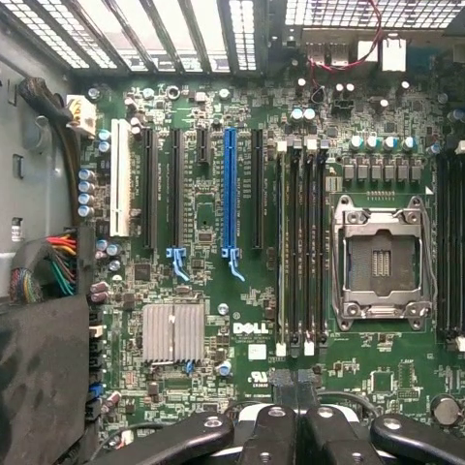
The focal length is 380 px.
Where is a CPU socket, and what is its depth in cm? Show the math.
Pixel: (379, 259)
Edges: (380, 209), (381, 319)
Size in pixels = √((381 - 380)² + (319 - 209)²) = 110 px
True size ≈ 8.5 cm
Depth = focal length · true size / size in pixels = 380 · 8.5 / 110 = 29.4 cm
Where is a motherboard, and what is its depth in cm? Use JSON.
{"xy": [278, 218], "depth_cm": 29.6}
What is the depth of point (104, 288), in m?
0.290
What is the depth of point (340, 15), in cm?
25.0
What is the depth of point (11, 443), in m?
0.190
